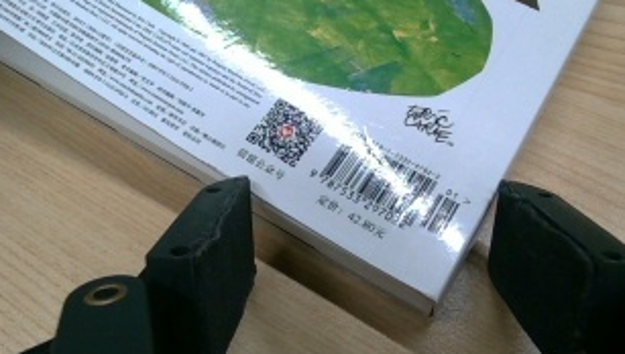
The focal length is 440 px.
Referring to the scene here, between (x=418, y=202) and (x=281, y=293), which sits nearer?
(x=418, y=202)

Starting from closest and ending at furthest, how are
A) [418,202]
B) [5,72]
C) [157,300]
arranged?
[157,300]
[418,202]
[5,72]

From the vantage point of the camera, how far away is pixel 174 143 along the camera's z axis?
0.330 feet

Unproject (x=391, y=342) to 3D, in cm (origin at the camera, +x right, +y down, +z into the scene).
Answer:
(1.8, 3.8, 9.8)

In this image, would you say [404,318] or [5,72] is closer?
[404,318]

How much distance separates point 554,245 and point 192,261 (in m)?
0.056

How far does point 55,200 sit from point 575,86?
15.5cm

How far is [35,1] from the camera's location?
127 millimetres

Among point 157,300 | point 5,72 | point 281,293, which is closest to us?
point 157,300

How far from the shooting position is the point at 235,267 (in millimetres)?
81

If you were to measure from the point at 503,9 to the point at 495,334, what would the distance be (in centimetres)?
7.8

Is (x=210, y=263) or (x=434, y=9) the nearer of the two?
(x=210, y=263)

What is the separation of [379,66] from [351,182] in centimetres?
3.0

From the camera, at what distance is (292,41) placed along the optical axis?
10.8 centimetres

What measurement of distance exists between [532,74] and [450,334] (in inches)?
2.44

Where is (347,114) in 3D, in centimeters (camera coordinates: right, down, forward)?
(0.8, -1.3, 9.7)

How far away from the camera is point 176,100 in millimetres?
105

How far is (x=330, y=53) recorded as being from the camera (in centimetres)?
10.5

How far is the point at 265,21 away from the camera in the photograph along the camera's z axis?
0.368 feet

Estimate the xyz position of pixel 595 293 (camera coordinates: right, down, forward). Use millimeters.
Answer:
(41, 17, 60)

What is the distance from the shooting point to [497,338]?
96 mm

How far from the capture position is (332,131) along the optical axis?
0.096 metres
